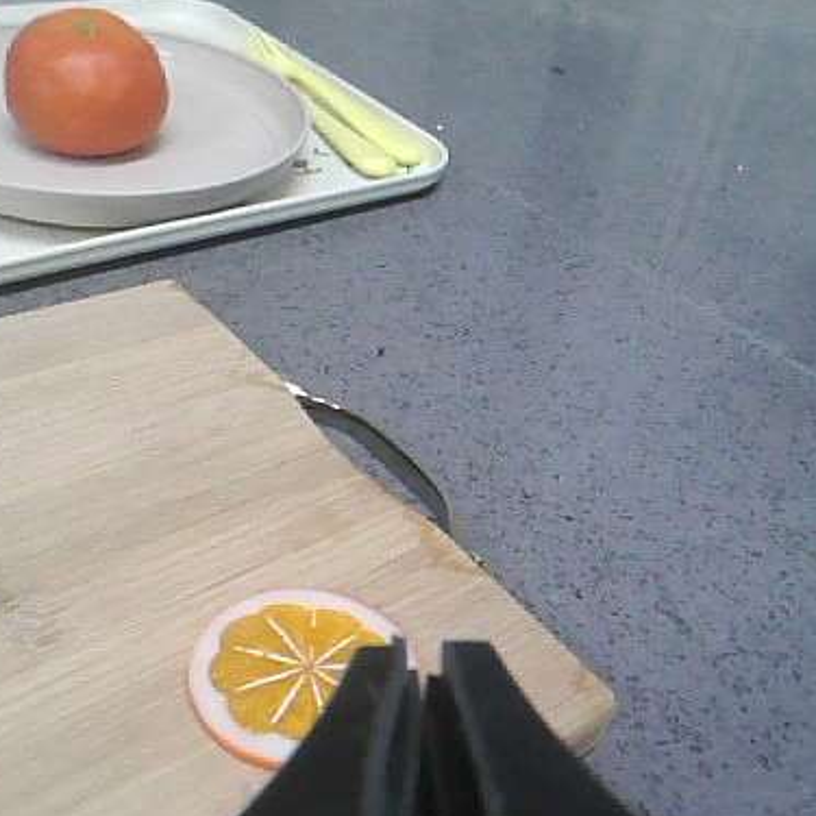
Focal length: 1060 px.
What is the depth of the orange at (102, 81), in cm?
45.4
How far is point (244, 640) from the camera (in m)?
0.276
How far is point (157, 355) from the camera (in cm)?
37.3
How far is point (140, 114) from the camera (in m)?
0.483
